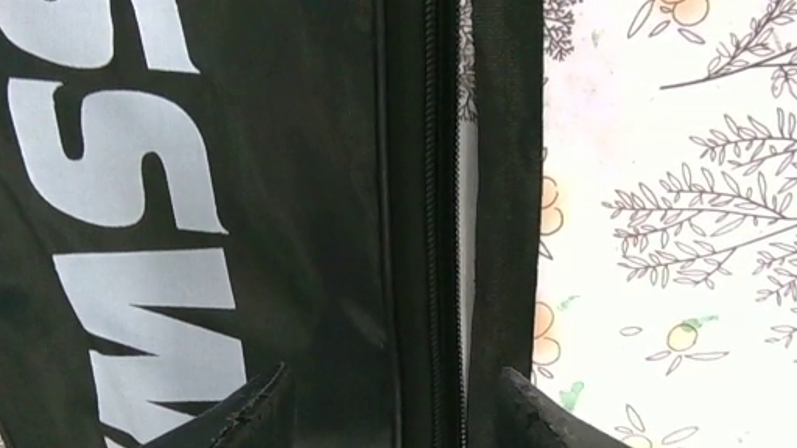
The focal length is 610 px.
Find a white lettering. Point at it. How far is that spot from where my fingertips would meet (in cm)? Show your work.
Where the fingertips would meet: at (391, 380), depth ≈ 14.9 cm
White lettering: at (128, 125), depth ≈ 15.9 cm
Forward = object depth - fingertip depth = 15.9 - 14.9 = 1.0 cm
Right of the fingertips ≈ -7.0 cm
Down from the fingertips ≈ -6.6 cm
Total distance = sqrt(forward^2 + right^2 + down^2) = sqrt(1.0^2 + (-7.0)^2 + (-6.6)^2) = 9.7 cm
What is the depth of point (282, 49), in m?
0.154
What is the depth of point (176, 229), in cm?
16.6
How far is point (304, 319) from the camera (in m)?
0.174
